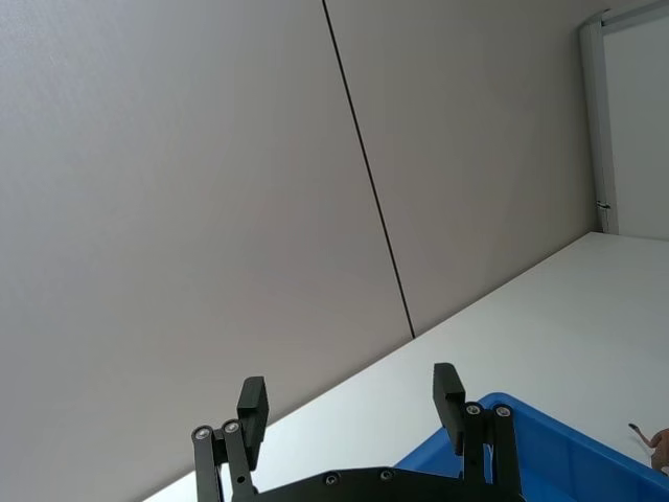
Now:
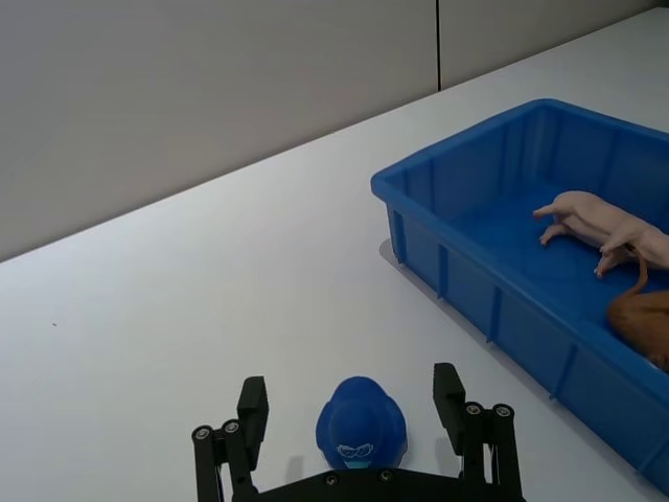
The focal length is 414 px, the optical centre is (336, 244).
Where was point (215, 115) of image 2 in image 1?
[201, 405]
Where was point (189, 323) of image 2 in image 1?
out of view
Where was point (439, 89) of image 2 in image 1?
[413, 335]
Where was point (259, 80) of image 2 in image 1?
[241, 366]
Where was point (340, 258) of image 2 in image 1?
out of view
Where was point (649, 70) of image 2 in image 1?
[598, 307]
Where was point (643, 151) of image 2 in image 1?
[598, 468]
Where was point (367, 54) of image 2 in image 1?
[340, 323]
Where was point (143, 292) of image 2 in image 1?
out of view
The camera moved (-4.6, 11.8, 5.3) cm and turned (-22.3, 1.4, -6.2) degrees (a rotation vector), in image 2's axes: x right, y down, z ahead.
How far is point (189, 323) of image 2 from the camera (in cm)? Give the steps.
In image 1: out of view, so can't triangulate
Depth by eye ≈ 31.1 cm
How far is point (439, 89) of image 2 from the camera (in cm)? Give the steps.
In image 1: (413, 335)
Lens distortion: small
With the camera's turn undone = (413, 335) rotated by (22.3, -1.4, 6.2) degrees = (400, 179)
Disparity in y = 179 - 89 = 90 px
Pixels from centre = 179 - 244 = -65 px
Depth = (focal length * move down - pixels from centre * move ahead) / disparity = (414 * 11.8 - (-65) * 5.3) / 90 = (4885.2 - (-344.5)) / 90 = 5229.7 / 90 = 58.1 cm
